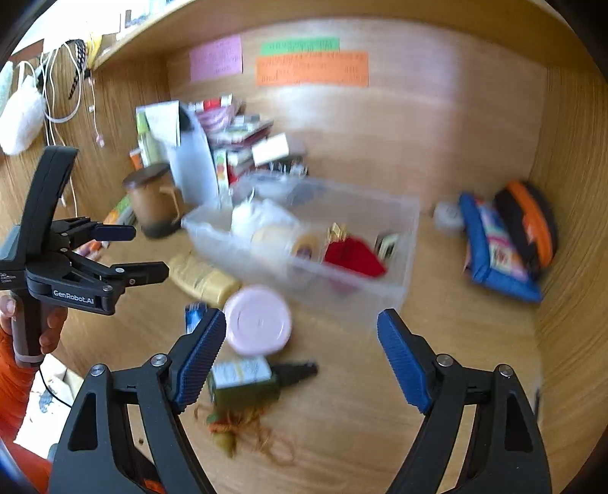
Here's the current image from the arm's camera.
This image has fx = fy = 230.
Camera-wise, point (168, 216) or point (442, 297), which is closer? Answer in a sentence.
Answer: Of point (168, 216) and point (442, 297), the camera is closer to point (442, 297).
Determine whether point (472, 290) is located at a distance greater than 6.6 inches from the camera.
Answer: yes
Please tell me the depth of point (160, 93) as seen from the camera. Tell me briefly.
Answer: Judging by eye, point (160, 93) is 15 inches from the camera.
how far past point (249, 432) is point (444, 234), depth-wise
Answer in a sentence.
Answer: The distance from the camera to point (444, 234) exceeds that to point (249, 432) by 8 inches.
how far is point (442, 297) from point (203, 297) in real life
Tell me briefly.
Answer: distance from point (203, 297) to point (442, 297) is roughly 11 inches
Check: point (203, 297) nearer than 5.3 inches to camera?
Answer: no
